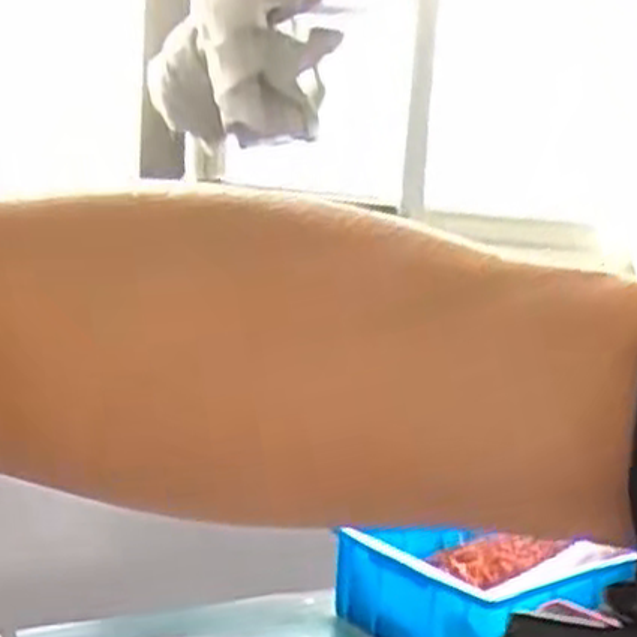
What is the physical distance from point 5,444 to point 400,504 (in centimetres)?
8.8

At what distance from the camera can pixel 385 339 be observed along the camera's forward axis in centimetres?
19.9

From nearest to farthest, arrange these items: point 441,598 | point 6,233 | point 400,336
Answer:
point 400,336
point 6,233
point 441,598

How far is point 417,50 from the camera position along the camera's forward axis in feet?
4.915

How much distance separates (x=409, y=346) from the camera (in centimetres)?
19.7

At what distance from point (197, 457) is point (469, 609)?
0.616 metres

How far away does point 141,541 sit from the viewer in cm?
109.5

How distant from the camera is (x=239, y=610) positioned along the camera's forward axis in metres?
0.922

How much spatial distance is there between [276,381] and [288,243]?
27mm

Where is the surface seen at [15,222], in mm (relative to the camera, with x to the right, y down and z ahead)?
(-64, -20, 233)

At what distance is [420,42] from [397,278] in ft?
4.338

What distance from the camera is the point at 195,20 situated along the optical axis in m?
1.157

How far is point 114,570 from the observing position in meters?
1.116

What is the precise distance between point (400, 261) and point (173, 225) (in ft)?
0.160

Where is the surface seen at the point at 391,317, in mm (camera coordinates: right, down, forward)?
(14, 0, 200)

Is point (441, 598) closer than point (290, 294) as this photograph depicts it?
No

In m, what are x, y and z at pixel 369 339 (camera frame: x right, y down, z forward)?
(0.010, 0.004, 0.199)

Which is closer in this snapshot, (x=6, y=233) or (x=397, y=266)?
(x=397, y=266)

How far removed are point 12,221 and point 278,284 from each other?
6.5 cm

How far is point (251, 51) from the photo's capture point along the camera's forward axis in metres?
1.195

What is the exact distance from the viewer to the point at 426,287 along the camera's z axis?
201 mm

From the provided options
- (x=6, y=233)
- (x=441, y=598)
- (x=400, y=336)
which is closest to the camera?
(x=400, y=336)
